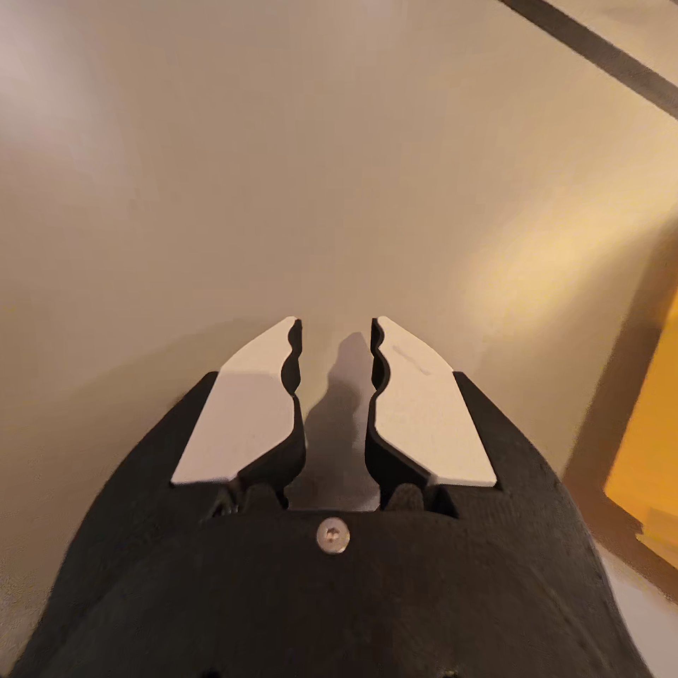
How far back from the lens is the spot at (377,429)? Approximately 7.4 cm.
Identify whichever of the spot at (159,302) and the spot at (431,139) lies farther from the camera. It's the spot at (431,139).
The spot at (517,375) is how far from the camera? Looks like 17.5 cm.
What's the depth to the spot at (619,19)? The camera is 30.1 cm from the spot at (619,19).
